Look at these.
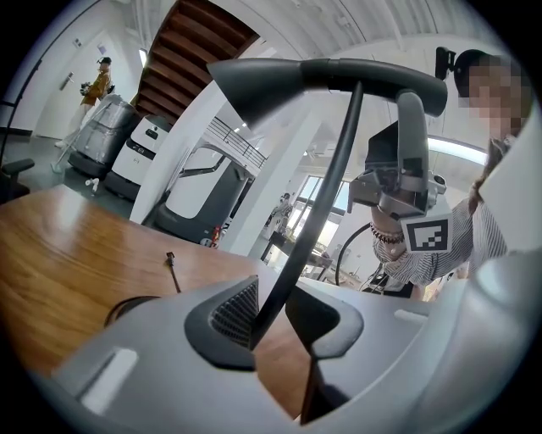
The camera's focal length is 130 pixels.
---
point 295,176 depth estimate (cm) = 784
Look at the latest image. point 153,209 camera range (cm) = 123
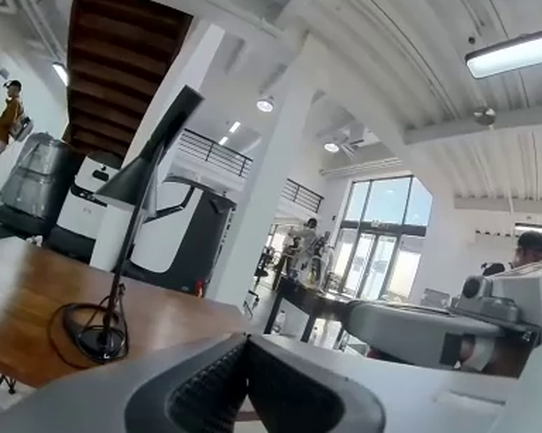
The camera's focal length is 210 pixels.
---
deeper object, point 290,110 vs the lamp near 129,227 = point 290,110
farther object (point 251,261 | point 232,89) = point 232,89
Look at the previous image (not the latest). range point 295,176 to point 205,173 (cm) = 730
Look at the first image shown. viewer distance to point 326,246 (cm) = 589
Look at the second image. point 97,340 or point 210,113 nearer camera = point 97,340
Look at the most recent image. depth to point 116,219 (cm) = 123
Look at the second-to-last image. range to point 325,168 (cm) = 643
